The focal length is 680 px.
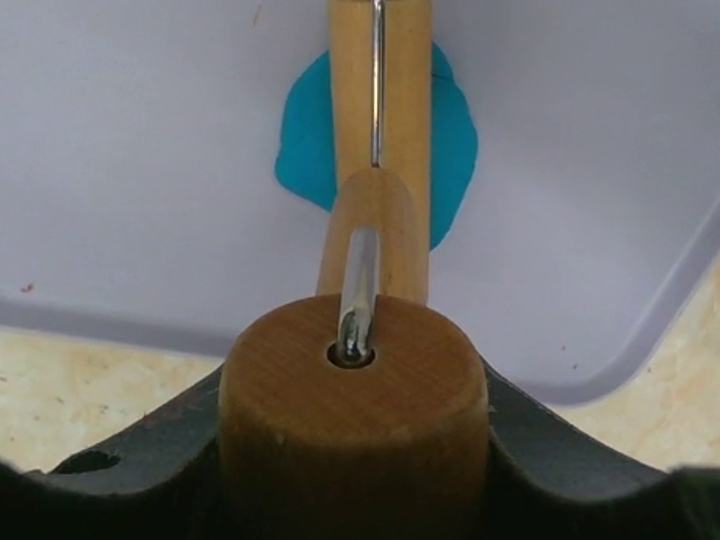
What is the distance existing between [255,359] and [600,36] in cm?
20.2

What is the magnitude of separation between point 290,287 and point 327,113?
7.5 cm

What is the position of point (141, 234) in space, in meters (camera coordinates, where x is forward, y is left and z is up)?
(0.246, 0.079, 0.013)

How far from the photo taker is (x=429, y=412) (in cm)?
7.7

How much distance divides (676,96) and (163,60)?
0.19 meters

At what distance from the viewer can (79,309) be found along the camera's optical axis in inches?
10.17

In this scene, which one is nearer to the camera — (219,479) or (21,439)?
(219,479)

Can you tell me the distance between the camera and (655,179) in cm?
27.4

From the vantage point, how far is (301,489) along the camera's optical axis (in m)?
0.07

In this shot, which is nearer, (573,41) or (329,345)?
(329,345)

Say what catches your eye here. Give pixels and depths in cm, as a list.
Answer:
- lavender mat (90, 94): 21.5 cm
- dough (295, 144): 23.4 cm
- tan wooden roller (381, 94): 18.0 cm

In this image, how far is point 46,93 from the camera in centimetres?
21.3

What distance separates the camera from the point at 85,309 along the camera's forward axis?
25.9 cm

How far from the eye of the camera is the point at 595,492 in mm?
63

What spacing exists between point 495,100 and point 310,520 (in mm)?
196

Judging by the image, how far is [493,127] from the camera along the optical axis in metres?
0.25

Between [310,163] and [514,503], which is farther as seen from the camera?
[310,163]

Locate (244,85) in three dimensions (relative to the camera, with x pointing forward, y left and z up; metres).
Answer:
(0.223, 0.038, 0.061)
